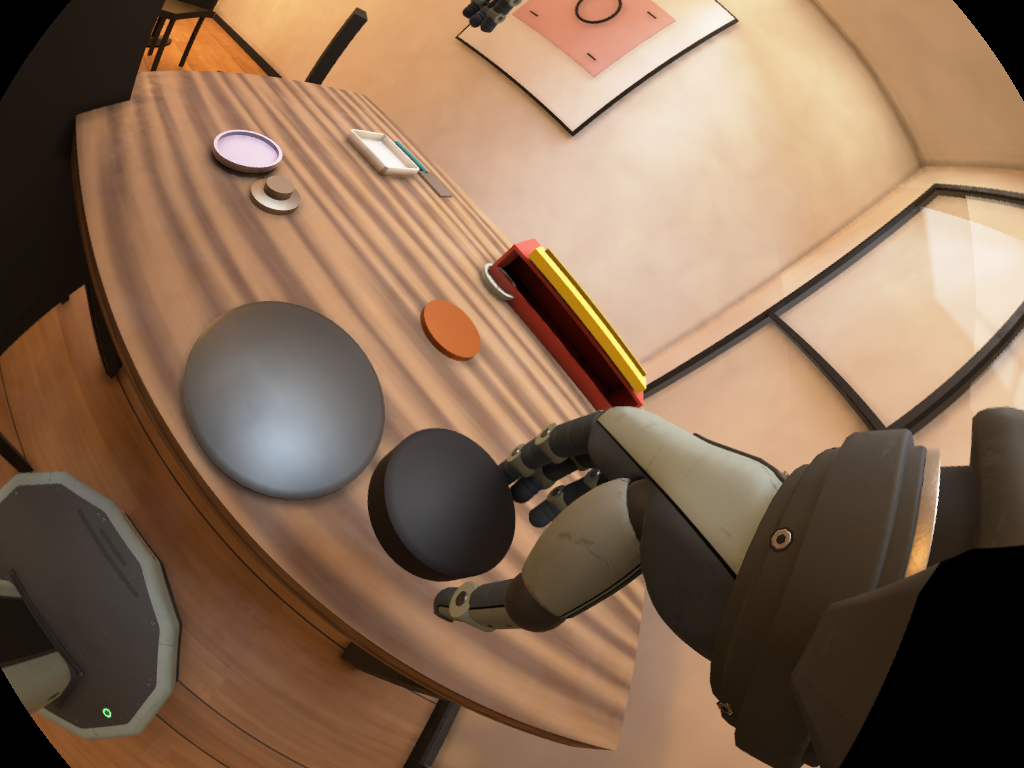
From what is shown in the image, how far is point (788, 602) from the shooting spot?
28 mm

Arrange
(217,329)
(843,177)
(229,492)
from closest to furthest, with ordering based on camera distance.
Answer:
(229,492) < (217,329) < (843,177)

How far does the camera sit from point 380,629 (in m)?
0.199

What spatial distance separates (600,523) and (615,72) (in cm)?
202.3

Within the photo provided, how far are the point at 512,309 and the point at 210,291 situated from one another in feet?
1.538

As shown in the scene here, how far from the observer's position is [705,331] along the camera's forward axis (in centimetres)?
164.5

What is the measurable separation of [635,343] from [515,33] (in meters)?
1.923

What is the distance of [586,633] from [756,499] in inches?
15.42

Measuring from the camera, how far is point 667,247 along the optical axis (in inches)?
63.59

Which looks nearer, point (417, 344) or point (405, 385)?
point (405, 385)

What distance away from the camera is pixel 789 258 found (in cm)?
138.2

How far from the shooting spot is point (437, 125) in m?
1.650

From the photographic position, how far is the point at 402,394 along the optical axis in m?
0.335

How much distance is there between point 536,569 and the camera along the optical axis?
0.078 meters

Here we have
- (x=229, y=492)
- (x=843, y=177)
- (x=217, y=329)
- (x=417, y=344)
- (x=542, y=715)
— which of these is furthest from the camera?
(x=843, y=177)

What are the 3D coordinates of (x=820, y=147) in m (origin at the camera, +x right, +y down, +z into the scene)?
(1.606, -1.231, 1.023)

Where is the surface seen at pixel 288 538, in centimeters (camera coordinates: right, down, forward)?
(-15.2, 10.5, 19.0)

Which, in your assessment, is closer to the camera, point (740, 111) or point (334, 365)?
point (334, 365)

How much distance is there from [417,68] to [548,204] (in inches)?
49.31

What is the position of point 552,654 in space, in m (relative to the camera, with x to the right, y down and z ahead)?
(0.041, 0.277, 0.286)

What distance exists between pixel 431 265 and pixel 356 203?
150mm

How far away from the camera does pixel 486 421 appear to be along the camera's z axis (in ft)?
1.334

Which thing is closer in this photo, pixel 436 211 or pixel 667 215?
pixel 436 211
